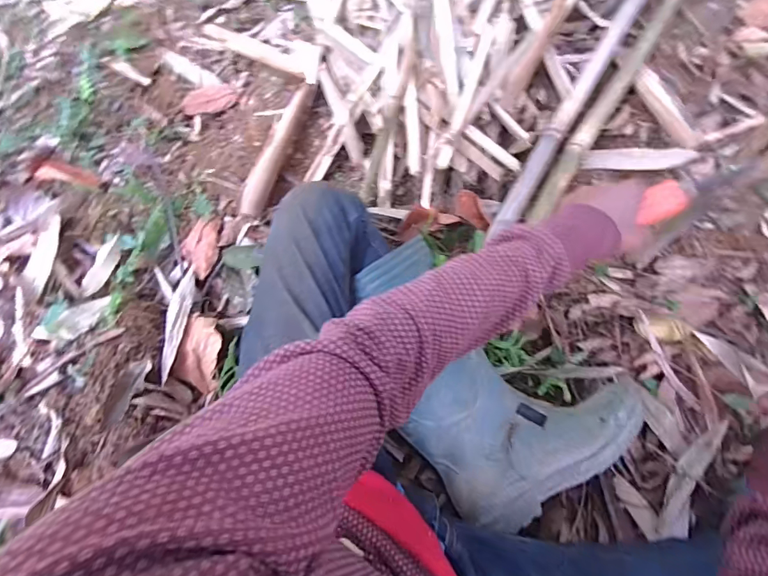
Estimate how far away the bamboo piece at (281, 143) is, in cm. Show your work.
Endpoints: (307, 83), (244, 217)
Actual span ~ 24.3 cm
Span in the image = sqrt((307 - 244)**2 + (217 - 83)**2) = 148 px
Focal length ~ 410 px
Depth = focal length * actual span / span in the image = 410 * 24.3 / 148 = 67.3 cm
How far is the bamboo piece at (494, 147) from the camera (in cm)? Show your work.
Endpoints: (465, 128), (519, 170)
Actual span ~ 10.0 cm
Span in the image = sqrt((519 - 465)**2 + (170 - 128)**2) = 68 px
Depth = focal length * actual span / span in the image = 410 * 10.0 / 68 = 60.3 cm
